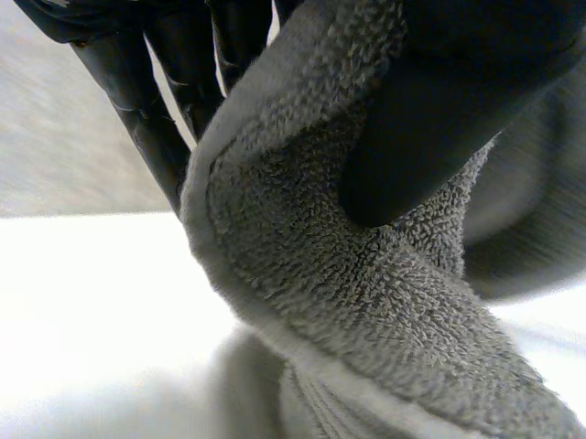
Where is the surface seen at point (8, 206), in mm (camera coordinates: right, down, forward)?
(-418, -24, 522)

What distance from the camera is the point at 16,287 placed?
298 millimetres

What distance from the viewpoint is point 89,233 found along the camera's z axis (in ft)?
1.618

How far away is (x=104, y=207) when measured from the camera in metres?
0.599

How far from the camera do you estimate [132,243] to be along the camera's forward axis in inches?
17.61

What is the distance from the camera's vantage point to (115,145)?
589mm

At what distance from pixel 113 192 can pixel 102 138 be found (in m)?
0.089

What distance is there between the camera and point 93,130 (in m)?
0.566

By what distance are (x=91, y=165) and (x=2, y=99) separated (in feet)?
0.448

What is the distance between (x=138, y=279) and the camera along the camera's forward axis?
330 millimetres

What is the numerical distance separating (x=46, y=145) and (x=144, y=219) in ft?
0.588

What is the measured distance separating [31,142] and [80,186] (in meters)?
0.088

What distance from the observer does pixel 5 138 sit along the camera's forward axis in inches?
19.89

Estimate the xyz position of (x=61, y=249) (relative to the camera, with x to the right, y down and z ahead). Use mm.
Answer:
(-266, 31, 409)

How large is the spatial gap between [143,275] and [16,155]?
34.5cm

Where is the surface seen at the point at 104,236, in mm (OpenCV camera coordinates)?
(-253, 19, 479)

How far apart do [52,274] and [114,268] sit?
0.052 m

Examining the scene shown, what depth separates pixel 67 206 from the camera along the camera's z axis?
1.857 ft
